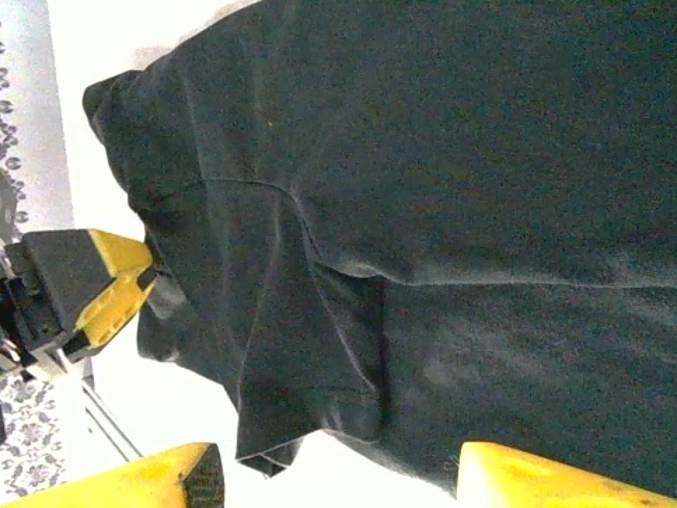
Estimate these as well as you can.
**Question:** Next: pixel (9, 397) or pixel (227, 111), which is closer to the camera?
**Answer:** Pixel (227, 111).

**Question:** How much extra depth does pixel (209, 145) have over pixel (593, 375)?
**Answer:** 5.1 inches.

